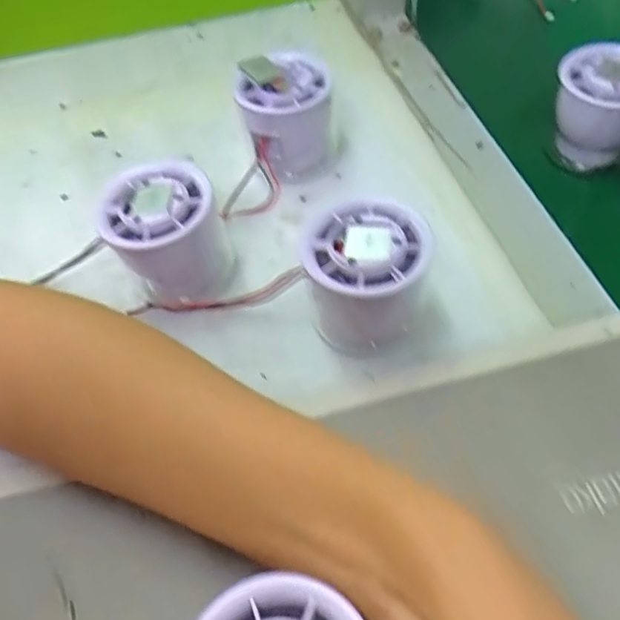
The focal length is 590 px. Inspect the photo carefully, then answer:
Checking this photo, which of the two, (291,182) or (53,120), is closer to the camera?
(291,182)

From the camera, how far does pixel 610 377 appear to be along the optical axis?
259 mm

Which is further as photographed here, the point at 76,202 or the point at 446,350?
the point at 76,202

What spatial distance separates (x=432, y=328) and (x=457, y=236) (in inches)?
3.16

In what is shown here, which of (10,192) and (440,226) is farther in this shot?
(10,192)

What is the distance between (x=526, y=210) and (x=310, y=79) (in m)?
0.146

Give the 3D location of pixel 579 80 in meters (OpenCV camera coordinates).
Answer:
(0.155, -0.132, 0.340)

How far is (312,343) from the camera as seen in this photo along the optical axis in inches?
11.61

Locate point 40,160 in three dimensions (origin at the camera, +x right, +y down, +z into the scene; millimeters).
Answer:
(-187, -104, 411)

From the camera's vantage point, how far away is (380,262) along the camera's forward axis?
253mm

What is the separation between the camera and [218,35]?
19.14 inches

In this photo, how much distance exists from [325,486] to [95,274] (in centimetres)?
21.9

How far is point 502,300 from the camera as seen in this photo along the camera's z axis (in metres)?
0.306

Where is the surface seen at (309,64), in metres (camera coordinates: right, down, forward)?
(0.000, -0.143, 0.345)

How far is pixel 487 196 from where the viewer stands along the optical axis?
0.362 m

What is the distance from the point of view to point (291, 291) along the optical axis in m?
0.295

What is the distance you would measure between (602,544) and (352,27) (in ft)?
1.321

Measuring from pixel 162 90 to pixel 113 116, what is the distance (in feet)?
0.142

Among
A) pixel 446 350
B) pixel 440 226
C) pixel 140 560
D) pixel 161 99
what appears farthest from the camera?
pixel 161 99

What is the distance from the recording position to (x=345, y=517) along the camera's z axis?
0.572ft

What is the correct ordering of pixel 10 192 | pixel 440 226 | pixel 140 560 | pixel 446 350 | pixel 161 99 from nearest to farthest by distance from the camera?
pixel 140 560
pixel 446 350
pixel 440 226
pixel 10 192
pixel 161 99

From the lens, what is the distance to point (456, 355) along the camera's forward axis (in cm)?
27.8

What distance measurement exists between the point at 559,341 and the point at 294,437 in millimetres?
150
